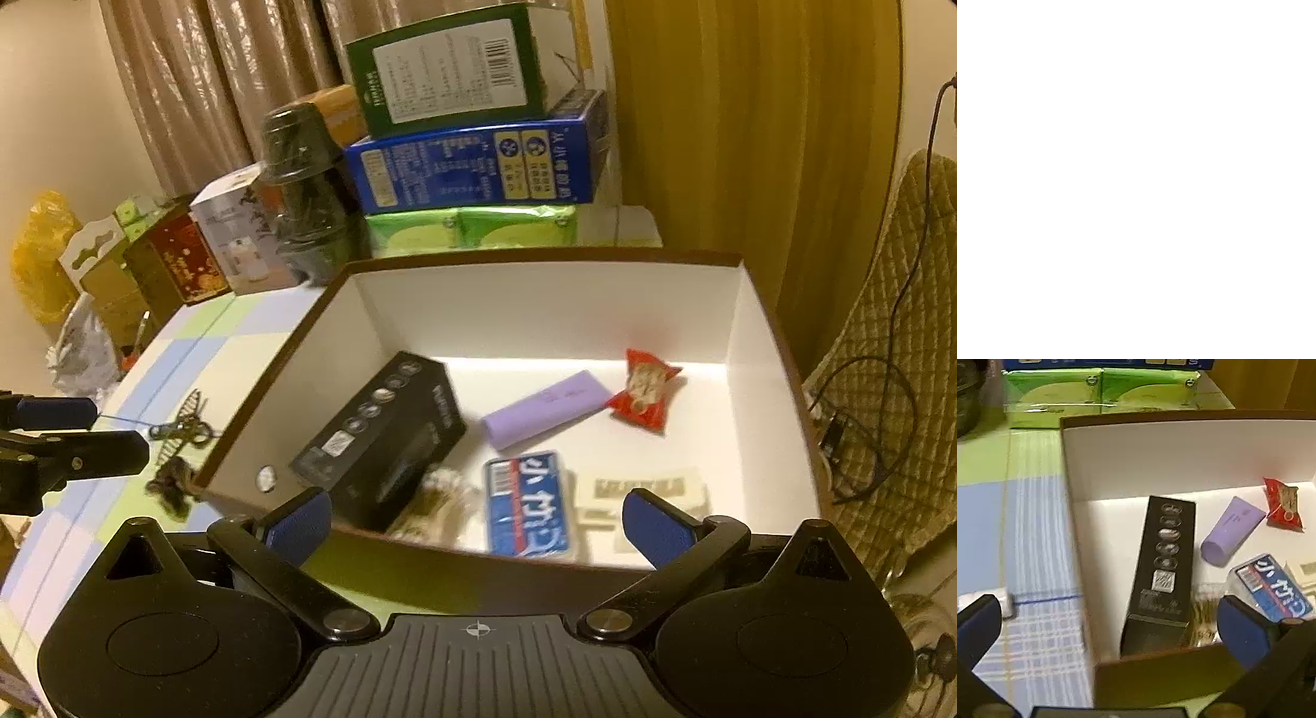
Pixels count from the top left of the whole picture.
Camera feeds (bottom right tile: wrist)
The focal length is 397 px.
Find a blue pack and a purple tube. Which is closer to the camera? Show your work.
Blue pack: at (1272, 586), depth ≈ 34.3 cm
Purple tube: at (1232, 530), depth ≈ 39.7 cm
Compare the depths: 34.3 < 39.7
Answer: blue pack
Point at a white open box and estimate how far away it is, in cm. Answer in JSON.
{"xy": [1198, 454], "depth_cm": 42.5}
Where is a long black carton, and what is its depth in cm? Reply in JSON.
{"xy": [1163, 570], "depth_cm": 29.4}
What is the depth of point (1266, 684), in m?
0.07
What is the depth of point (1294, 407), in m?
0.87
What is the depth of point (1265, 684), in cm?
6.8
